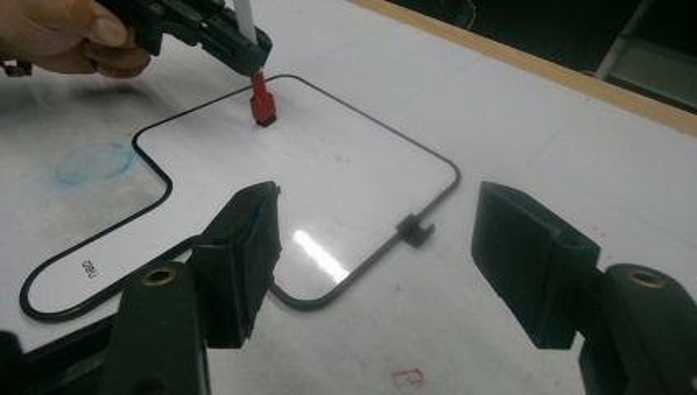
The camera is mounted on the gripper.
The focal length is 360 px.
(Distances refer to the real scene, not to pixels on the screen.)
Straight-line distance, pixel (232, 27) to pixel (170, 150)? 98mm
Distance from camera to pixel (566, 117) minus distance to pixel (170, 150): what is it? 71mm
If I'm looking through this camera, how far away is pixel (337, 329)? 177mm
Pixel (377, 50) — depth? 406mm
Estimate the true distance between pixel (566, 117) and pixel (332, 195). 243mm
